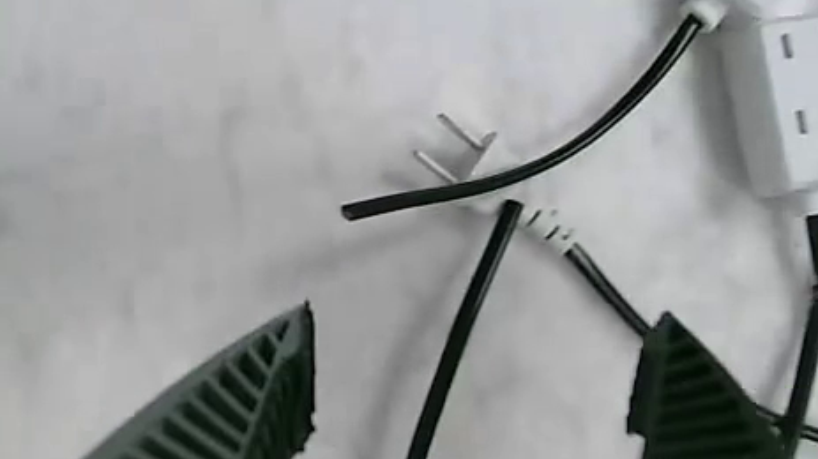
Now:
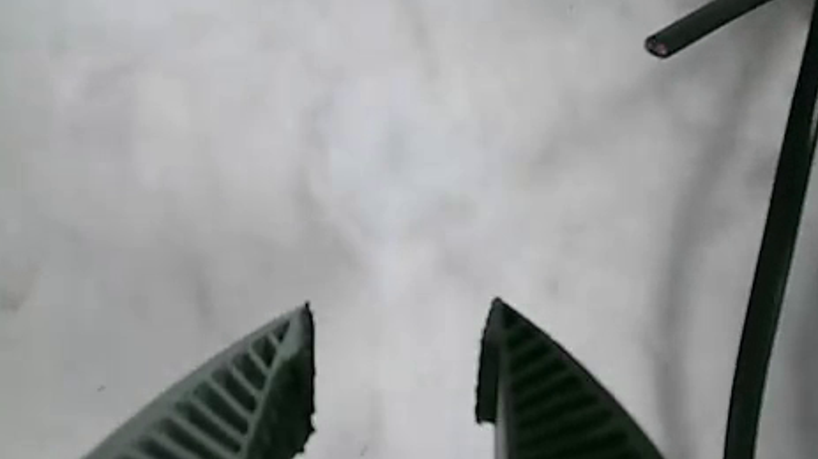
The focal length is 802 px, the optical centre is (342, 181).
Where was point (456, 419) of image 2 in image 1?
out of view
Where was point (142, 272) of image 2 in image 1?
[1, 343]
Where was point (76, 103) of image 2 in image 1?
out of view
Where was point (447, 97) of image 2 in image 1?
[252, 246]
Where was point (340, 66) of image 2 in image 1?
[180, 212]
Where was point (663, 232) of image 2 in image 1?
[383, 360]
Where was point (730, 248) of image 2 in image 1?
[424, 376]
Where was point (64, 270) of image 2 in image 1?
out of view
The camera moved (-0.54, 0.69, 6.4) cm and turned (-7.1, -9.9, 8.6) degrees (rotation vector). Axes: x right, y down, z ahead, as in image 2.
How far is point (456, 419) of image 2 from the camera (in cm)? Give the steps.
Match in image 1: out of view, so can't triangulate
Estimated depth ≈ 14.9 cm
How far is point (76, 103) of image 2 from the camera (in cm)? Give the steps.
Match in image 1: out of view, so can't triangulate
Estimated depth ≈ 15.7 cm
